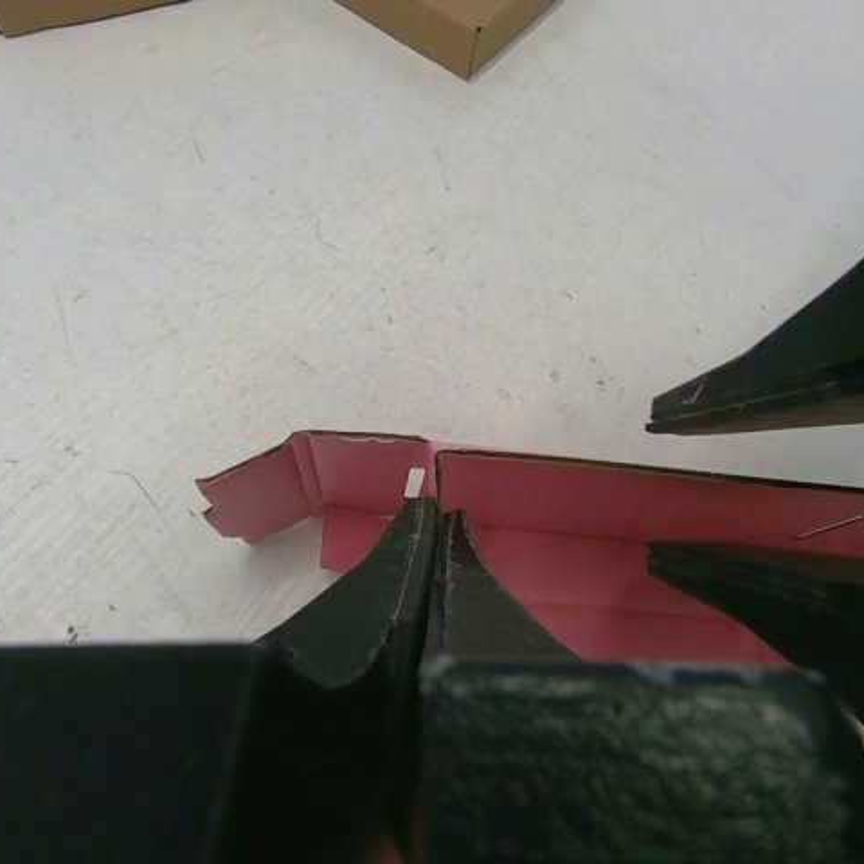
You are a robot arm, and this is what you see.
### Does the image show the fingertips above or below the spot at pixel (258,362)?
Below.

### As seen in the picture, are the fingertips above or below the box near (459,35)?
Below.

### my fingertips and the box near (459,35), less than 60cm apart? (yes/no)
Yes.

